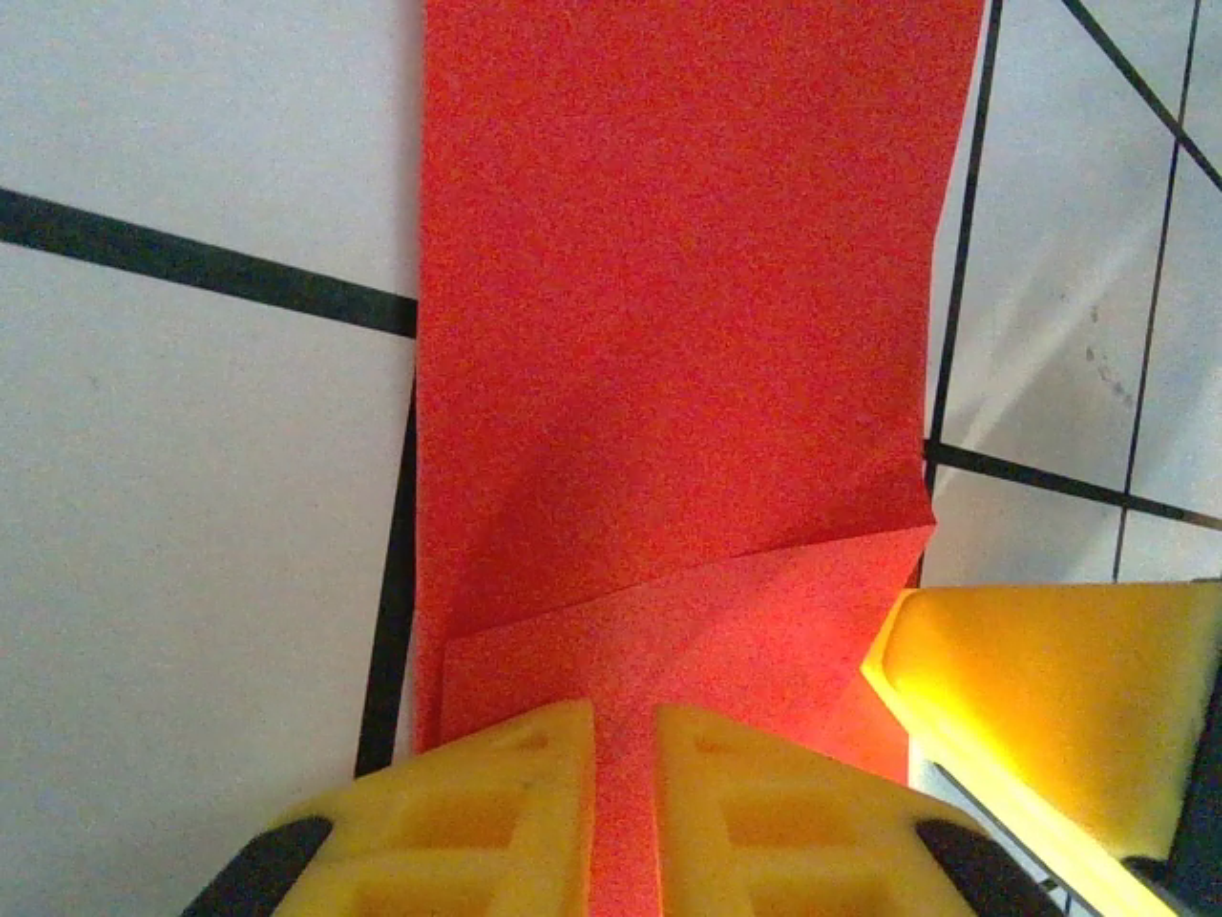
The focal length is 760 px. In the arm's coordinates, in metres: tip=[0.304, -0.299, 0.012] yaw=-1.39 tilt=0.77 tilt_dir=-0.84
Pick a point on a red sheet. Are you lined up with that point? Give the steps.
Red sheet: at (680, 199)
Where the gripper would land, going straight down: (607, 732)
Error right in the picture ~ 0.010 m
Error up in the picture ~ 0.067 m
Picture right, in the arm's axes = (cos(yaw), sin(yaw)) = (cos(-1.39), sin(-1.39)) = (0.180, -0.984)
Picture up, in the arm's axes = (-sin(yaw), cos(yaw)) = (0.984, 0.180)
Move = error right * picture right + error up * picture up = 0.010 * (0.180, -0.984) + 0.067 * (0.984, 0.180) = (0.068, 0.002) m
Target = tip + move = (0.304, -0.299) + (0.068, 0.002) = (0.372, -0.297) m
Distance to move = sqrt(0.068**2 + 0.002**2) = 0.068 m
Lined up (within 0.02 m)? 0.068 >= 0.02, so no
